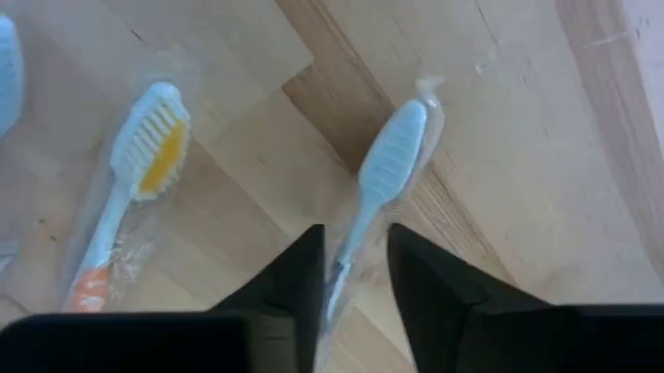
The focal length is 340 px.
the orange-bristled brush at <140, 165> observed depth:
4.0 inches
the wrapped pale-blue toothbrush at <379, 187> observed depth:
4.4 inches
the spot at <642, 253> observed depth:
5.9 inches
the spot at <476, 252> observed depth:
5.4 inches
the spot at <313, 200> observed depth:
4.6 inches
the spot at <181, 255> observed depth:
4.7 inches
